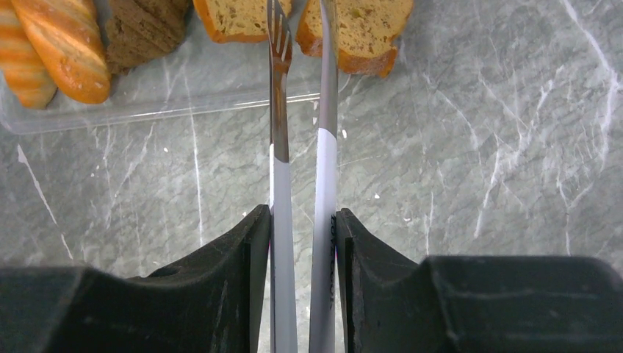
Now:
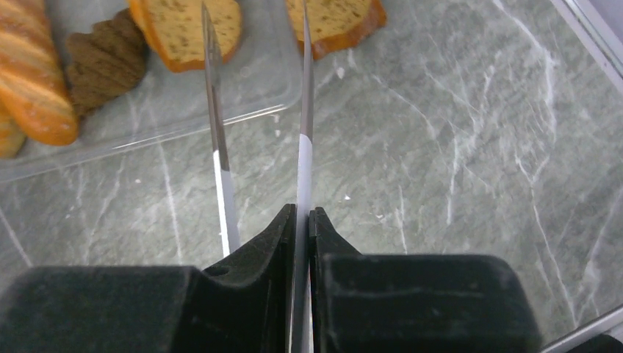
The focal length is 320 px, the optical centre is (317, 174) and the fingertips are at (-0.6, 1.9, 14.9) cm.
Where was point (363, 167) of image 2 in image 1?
[398, 167]
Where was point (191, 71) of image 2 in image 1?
[232, 43]
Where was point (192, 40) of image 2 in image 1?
[240, 11]
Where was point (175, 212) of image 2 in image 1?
[200, 186]
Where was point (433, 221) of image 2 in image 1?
[460, 232]
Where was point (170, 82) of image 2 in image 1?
[208, 52]
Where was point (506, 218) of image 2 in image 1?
[535, 239]
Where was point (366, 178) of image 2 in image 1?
[399, 179]
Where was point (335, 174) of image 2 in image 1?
[368, 171]
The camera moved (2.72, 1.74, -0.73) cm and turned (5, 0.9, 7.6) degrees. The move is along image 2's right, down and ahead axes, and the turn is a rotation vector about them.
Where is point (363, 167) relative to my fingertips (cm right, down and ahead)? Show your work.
Same point in image 1: (398, 167)
Lens distortion: small
With the camera's turn undone = (398, 167) rotated by (-5, -0.9, -7.6) degrees = (393, 185)
Parallax in x = 393 - 363 = 30 px
Pixels from centre = 393 - 317 = 76 px
Depth = (focal length * move right - pixels from centre * move ahead) / parallax = (320 * 2.72 - 76 * (-0.73)) / 30 = (870.4 - (-55.48)) / 30 = 925.88 / 30 = 30.9 cm
Right of the camera = (x - centre x) * depth / focal length = (363 - 317) * 30.9 / 320 = 4.4 cm
Down from the camera = (y - centre y) * depth / focal length = (167 - 174) * 30.9 / 320 = -0.7 cm
Offset = (right, down, depth) - fingertips = (4.4, -0.7, 30.9) - (-0.6, 1.9, 14.9) = (5.0, -2.6, 16.0) cm
If I closed now, would that point be between the fingertips? no
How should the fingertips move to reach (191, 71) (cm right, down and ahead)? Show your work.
Same point in image 1: (232, 43)
Lens distortion: small
With the camera's turn undone = (232, 43) rotated by (-5, -0.9, -7.6) degrees = (215, 86)
Parallax in x = 215 - 191 = 24 px
Pixels from centre = 215 - 317 = -102 px
Depth = (focal length * move right - pixels from centre * move ahead) / parallax = (320 * 2.72 - (-102) * (-0.73)) / 24 = (870.4 - 74.46) / 24 = 795.94 / 24 = 33.2 cm
Right of the camera: about -13.2 cm
Down from the camera: about -10.8 cm
Offset = (right, down, depth) - fingertips = (-13.2, -10.8, 33.2) - (-0.6, 1.9, 14.9) = (-12.6, -12.7, 18.3) cm
If I closed now, would that point be between the fingertips? no
